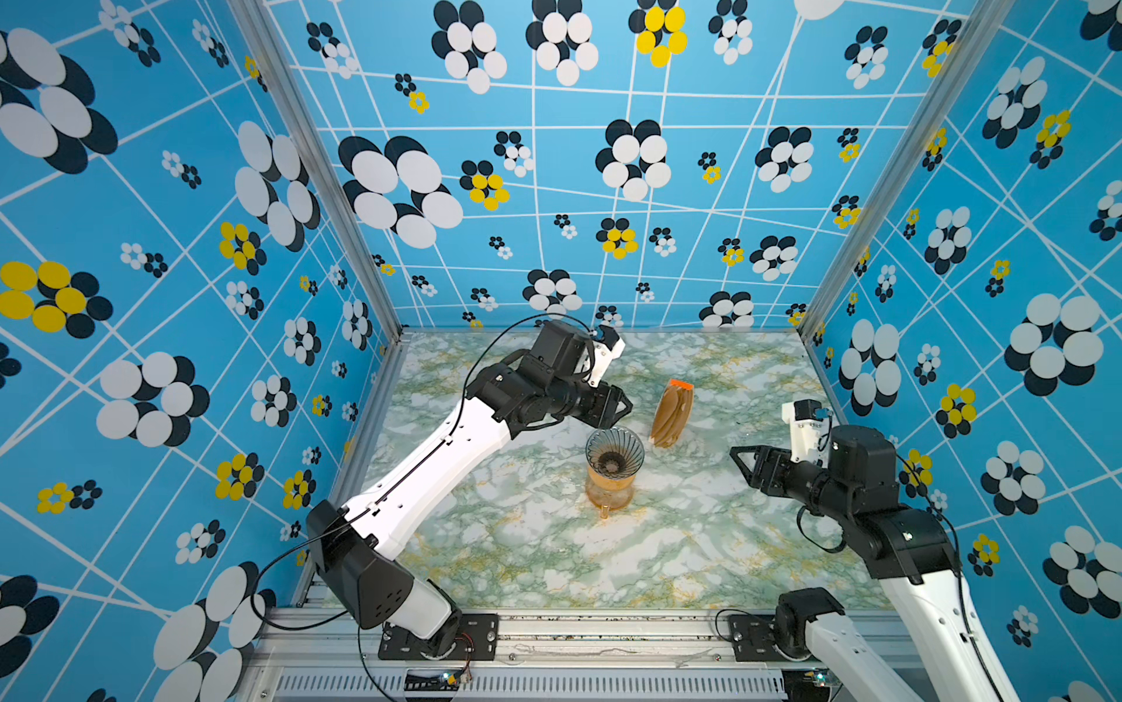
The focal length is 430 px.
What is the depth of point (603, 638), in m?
0.764
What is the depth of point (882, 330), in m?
0.979
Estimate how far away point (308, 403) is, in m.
0.891
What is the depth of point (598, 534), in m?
0.870
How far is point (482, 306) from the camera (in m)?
1.210
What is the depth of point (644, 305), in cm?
121.5
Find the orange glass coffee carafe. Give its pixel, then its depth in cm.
(614, 500), 91.6 cm
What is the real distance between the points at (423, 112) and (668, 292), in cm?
71.4
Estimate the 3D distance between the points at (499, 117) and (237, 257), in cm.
52.8
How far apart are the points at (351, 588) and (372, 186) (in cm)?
84.6
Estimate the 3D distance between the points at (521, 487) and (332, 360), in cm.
51.9
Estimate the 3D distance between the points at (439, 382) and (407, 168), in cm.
50.4
